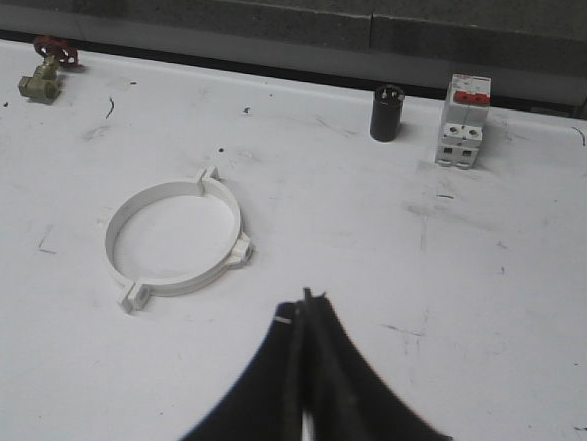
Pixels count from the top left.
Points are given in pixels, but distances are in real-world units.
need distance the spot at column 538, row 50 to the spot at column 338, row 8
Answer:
19.5 cm.
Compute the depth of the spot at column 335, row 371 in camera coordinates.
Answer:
8.2 cm.
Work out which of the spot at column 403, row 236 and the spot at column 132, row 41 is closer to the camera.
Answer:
The spot at column 403, row 236.
